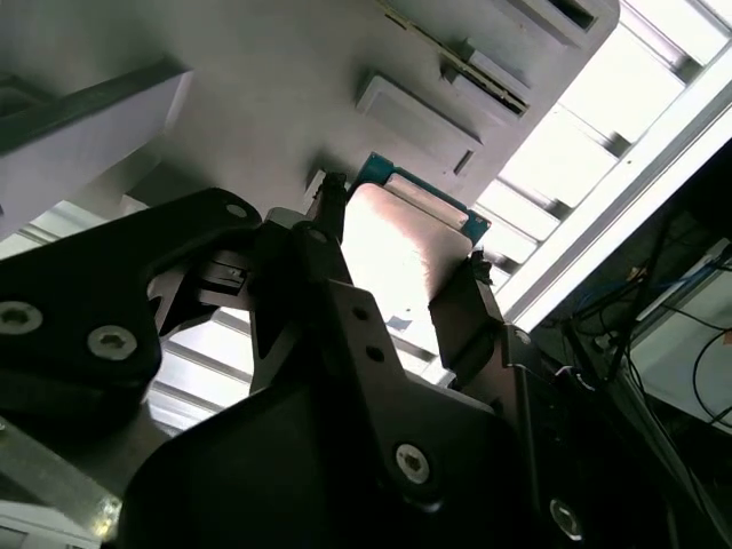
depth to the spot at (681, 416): 1.434 m
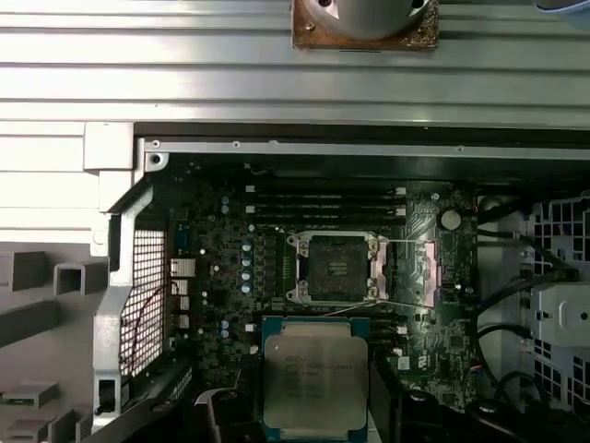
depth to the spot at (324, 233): 0.369 m
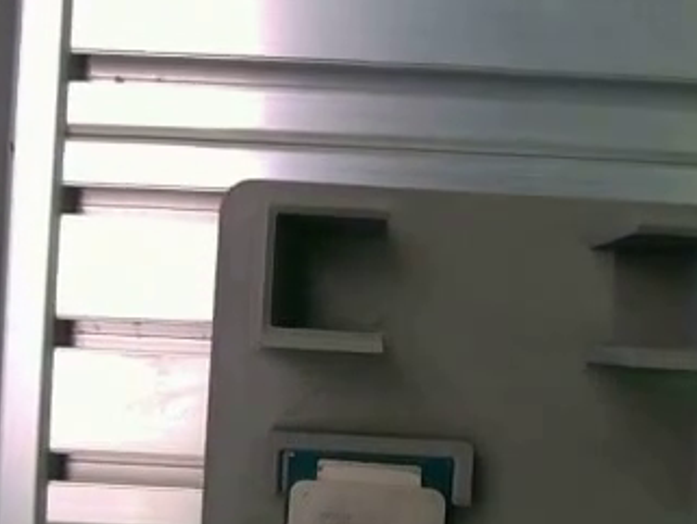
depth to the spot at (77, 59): 0.263 m
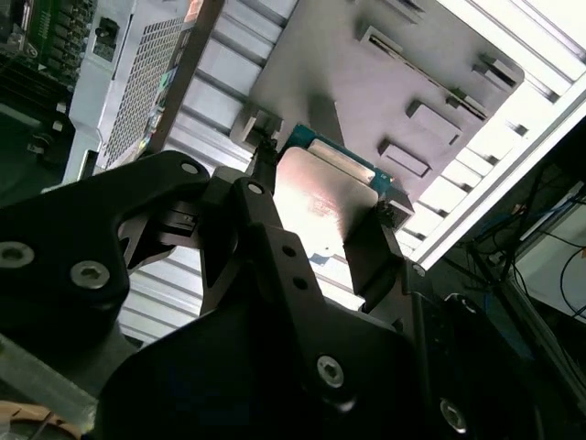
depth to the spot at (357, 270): 0.143 m
